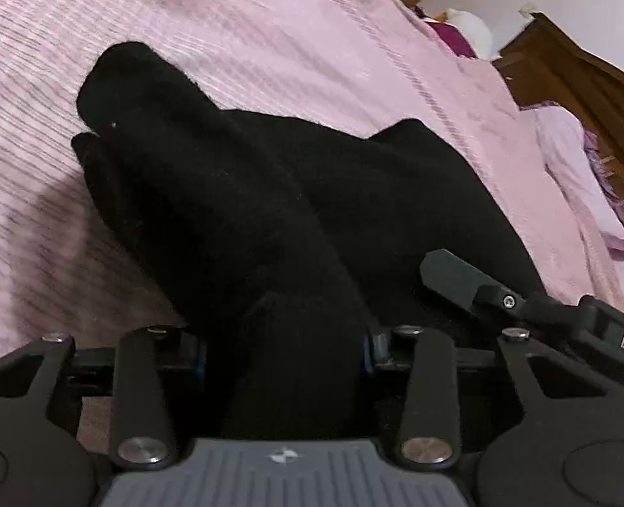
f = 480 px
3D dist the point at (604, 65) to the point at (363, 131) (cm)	171.1
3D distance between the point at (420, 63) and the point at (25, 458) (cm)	113.6
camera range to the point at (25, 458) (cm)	5.5
